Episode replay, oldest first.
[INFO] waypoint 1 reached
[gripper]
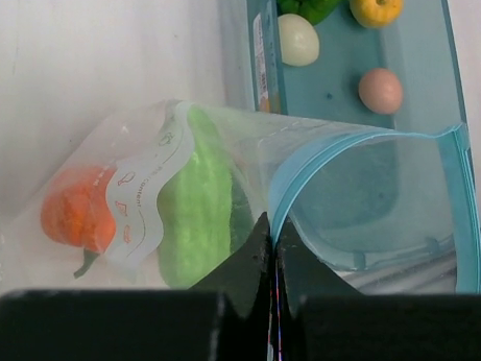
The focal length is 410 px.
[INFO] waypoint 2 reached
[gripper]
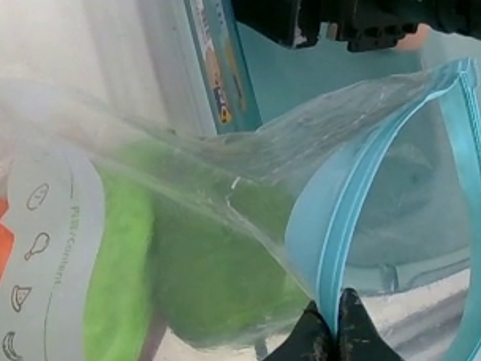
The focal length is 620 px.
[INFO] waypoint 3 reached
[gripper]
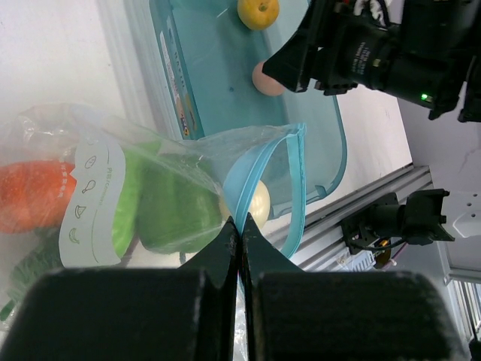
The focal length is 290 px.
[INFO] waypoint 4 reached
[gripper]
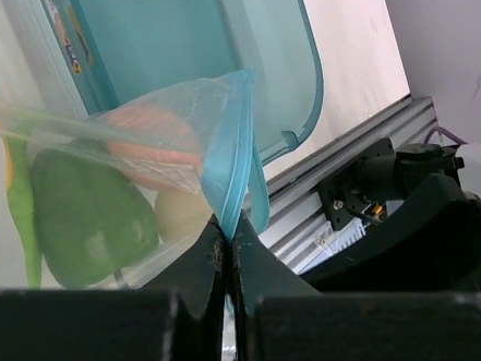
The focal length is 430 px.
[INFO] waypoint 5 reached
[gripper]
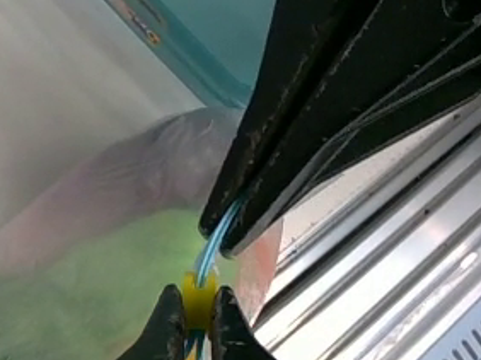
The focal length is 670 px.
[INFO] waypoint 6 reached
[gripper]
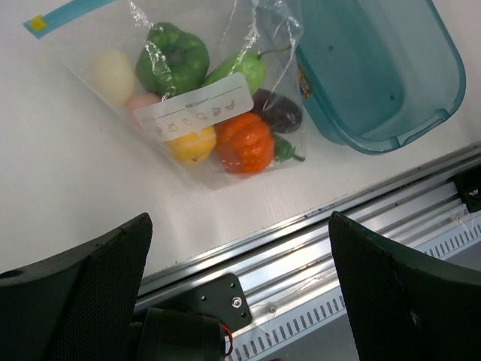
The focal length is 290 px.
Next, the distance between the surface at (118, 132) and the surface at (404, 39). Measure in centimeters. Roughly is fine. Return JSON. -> {"answer_cm": 48}
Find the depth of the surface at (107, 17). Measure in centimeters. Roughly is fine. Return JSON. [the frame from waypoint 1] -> {"answer_cm": 36}
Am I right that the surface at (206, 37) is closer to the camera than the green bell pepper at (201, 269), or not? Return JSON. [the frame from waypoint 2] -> {"answer": false}
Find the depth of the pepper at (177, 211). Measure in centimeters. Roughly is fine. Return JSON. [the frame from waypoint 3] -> {"answer_cm": 24}
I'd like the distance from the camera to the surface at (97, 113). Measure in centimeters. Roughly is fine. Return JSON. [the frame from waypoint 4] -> {"answer_cm": 33}
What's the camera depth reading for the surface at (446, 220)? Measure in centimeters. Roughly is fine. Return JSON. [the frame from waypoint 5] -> {"answer_cm": 49}
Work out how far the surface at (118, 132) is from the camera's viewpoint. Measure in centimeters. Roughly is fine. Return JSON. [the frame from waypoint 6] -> {"answer_cm": 40}
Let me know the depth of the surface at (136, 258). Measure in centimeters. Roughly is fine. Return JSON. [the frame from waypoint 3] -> {"answer_cm": 32}
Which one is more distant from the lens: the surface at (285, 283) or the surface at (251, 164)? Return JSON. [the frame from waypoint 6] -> {"answer": "surface at (285, 283)"}
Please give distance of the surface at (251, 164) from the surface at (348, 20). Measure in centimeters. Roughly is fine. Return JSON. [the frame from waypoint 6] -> {"answer_cm": 35}
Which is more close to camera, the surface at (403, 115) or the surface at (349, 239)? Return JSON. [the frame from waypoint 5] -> {"answer": "surface at (403, 115)"}
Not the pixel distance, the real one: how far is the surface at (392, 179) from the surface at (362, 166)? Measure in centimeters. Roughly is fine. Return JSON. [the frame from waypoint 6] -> {"answer_cm": 6}
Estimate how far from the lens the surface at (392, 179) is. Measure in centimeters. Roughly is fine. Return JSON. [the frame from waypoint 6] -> {"answer_cm": 47}
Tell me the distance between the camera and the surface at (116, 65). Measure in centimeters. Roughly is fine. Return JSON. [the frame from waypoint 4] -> {"answer_cm": 38}
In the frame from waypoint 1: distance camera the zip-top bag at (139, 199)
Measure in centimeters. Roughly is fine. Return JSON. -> {"answer_cm": 25}
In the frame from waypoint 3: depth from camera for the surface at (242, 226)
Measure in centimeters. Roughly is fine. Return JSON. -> {"answer_cm": 12}
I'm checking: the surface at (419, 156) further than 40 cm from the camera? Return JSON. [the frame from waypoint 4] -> {"answer": true}
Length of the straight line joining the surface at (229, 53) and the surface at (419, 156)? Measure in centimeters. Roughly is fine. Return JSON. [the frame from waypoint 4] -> {"answer_cm": 27}
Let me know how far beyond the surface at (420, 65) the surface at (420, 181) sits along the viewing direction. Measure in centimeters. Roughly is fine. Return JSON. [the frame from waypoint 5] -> {"answer_cm": 38}
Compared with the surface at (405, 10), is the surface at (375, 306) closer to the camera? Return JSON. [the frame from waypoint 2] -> {"answer": false}
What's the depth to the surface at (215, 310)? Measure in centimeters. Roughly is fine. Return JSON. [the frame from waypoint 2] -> {"answer_cm": 26}
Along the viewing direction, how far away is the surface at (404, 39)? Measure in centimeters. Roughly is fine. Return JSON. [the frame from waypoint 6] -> {"answer_cm": 48}
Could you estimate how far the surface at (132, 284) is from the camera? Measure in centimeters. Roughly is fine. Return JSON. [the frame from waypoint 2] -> {"answer_cm": 25}
